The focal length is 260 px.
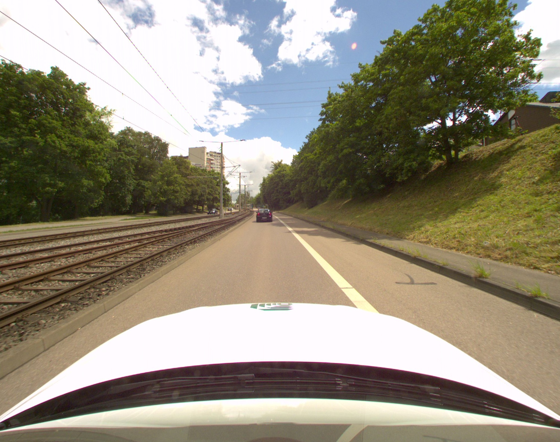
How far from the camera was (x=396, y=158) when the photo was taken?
17853 millimetres

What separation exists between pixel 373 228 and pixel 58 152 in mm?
30717

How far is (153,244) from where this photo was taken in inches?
427

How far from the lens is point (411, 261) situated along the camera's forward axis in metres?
7.20

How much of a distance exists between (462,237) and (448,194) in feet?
22.8

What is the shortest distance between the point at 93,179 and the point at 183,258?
32102mm

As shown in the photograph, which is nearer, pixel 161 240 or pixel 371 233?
pixel 161 240

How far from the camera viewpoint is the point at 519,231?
7.06 meters

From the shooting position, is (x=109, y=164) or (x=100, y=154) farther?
(x=109, y=164)

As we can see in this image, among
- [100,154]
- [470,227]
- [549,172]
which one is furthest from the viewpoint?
[100,154]

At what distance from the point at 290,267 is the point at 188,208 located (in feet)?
180

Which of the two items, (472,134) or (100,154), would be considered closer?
(472,134)

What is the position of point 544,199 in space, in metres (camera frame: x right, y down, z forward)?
(7.95, -0.65, 8.15)

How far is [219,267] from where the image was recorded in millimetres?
6842

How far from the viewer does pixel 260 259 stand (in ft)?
24.7

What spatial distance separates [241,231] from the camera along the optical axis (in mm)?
16641

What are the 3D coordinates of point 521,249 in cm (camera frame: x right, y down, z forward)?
(548, 63, 618)

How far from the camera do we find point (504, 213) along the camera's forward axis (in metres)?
8.65

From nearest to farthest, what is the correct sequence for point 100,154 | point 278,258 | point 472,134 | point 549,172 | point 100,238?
point 278,258 → point 549,172 → point 100,238 → point 472,134 → point 100,154

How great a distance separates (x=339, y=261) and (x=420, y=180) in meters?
16.2

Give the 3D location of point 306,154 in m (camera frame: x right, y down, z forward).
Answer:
(4.70, -12.09, 46.53)

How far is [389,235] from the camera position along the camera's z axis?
11921 mm

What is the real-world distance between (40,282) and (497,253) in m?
10.7
